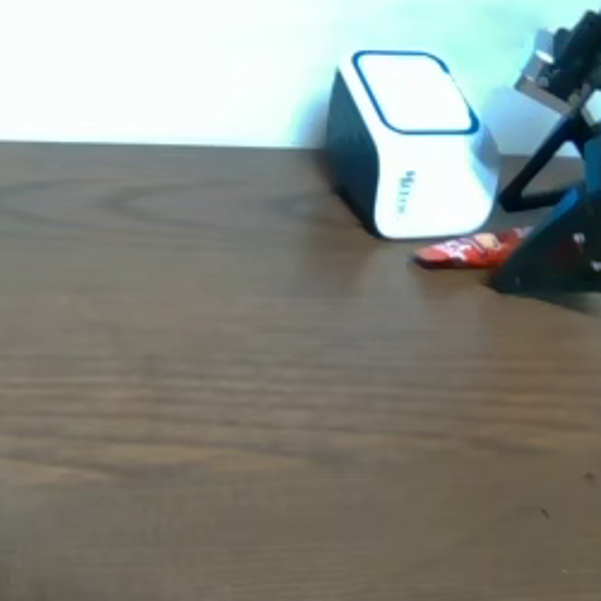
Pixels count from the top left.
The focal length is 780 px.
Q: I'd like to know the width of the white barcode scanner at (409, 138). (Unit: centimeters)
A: Around 11.2cm.
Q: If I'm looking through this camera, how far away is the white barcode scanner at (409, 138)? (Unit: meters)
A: Around 0.484m.
